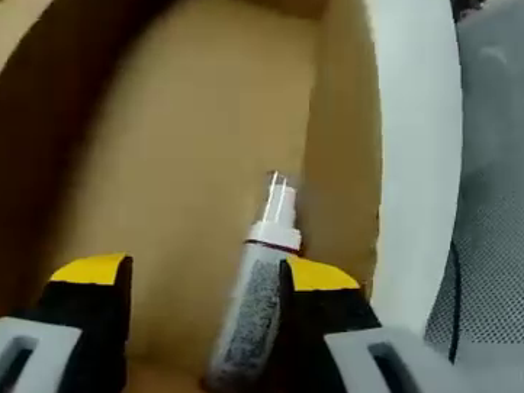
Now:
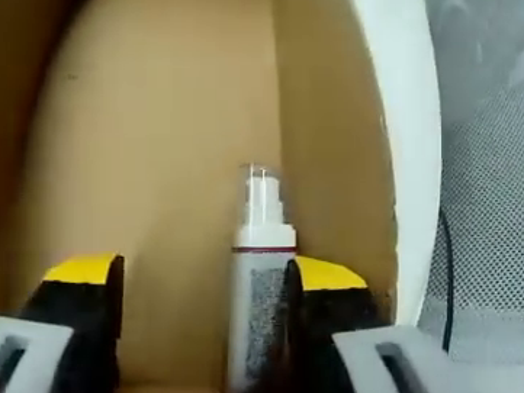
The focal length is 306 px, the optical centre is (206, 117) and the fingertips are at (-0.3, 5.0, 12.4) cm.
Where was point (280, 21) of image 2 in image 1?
[320, 57]
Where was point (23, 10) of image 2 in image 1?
[100, 19]
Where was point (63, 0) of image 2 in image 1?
[132, 16]
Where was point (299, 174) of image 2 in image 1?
[311, 190]
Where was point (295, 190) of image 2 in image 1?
[306, 203]
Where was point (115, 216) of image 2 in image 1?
[147, 214]
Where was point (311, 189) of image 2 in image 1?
[319, 201]
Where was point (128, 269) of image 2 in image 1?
[150, 262]
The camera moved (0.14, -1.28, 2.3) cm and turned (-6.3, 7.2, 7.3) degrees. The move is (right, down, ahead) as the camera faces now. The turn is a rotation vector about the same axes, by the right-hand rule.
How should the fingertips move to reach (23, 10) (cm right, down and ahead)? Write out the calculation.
Same point in image 1: (100, 19)
Lens distortion: too large to triangulate
Depth by eye: about 13.5 cm
Right of the camera: about -9.8 cm
Down from the camera: about -5.7 cm
From the fingertips = (right, down, depth) - fingertips = (-9.8, -5.7, 13.5) - (-0.3, 5.0, 12.4) = (-9.5, -10.7, 1.1) cm
Between the fingers? no
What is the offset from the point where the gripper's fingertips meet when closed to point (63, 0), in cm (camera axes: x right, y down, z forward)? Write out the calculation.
Same point in image 1: (132, 16)
Lens distortion: too large to triangulate
Depth by eye: about 17.4 cm
Right of the camera: about -9.4 cm
Down from the camera: about -7.7 cm
From the fingertips = (right, down, depth) - fingertips = (-9.4, -7.7, 17.4) - (-0.3, 5.0, 12.4) = (-9.1, -12.7, 5.0) cm
Between the fingers? no
